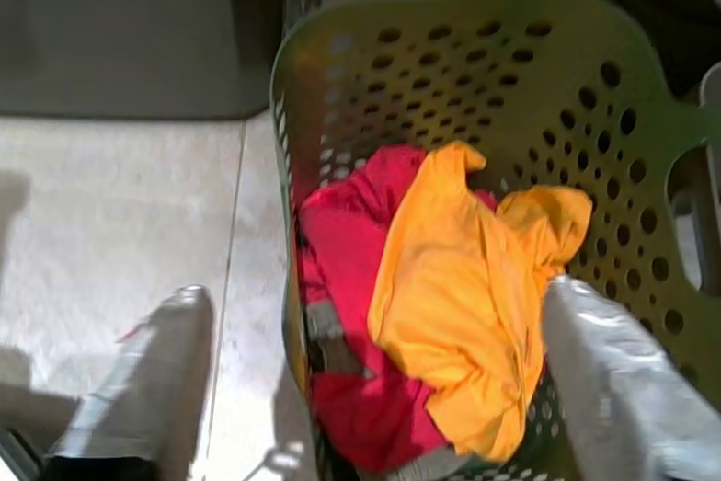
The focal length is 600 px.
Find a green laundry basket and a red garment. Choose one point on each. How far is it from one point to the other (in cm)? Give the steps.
Green laundry basket: pixel (517, 72), depth ≈ 50.5 cm
Red garment: pixel (370, 409), depth ≈ 54.2 cm
Offset in the image plane ≈ 31.7 cm
Depth offset = 54.2 − 50.5 = 3.7 cm
Total distance = √(offset in the image plane² + depth offset²) = √(31.7² + 3.7²) = 31.9 cm
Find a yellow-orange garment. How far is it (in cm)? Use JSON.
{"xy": [472, 260], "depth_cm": 52.3}
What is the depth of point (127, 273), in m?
0.670
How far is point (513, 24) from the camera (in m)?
0.452
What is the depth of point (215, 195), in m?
0.698
